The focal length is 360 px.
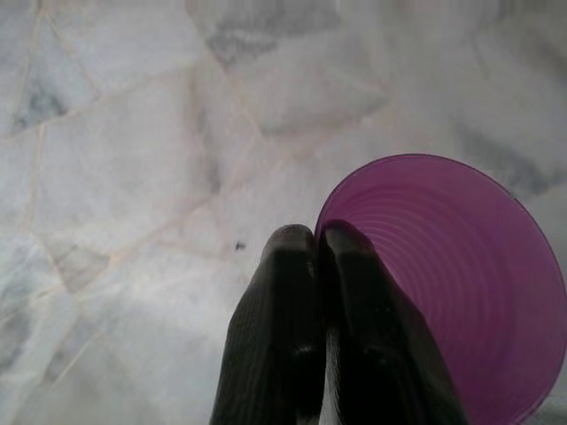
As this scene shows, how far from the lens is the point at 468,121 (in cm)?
78.2

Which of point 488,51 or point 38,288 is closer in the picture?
point 38,288

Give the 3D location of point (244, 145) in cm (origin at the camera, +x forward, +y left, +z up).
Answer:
(70.2, 8.3, 13.5)

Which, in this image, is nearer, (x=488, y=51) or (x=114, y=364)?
(x=114, y=364)

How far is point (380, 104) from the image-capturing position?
73.9 centimetres

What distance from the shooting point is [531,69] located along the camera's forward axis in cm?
80.3

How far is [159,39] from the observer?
29.32 inches

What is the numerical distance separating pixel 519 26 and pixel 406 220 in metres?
0.931

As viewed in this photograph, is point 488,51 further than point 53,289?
Yes

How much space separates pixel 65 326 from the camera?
0.678 m

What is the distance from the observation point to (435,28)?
797 millimetres

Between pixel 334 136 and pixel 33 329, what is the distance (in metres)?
0.681

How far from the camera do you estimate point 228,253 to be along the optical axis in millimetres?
684

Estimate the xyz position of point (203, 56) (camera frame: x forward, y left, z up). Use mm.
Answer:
(726, 171, 323)

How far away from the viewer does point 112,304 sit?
2.225ft

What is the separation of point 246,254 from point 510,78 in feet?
2.295

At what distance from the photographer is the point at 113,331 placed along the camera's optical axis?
2.212 feet

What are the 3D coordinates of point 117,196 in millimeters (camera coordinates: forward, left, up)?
(698, 331, 37)

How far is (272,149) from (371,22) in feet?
1.202

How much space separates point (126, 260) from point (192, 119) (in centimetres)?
30.1

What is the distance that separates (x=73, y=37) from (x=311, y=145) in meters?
0.556
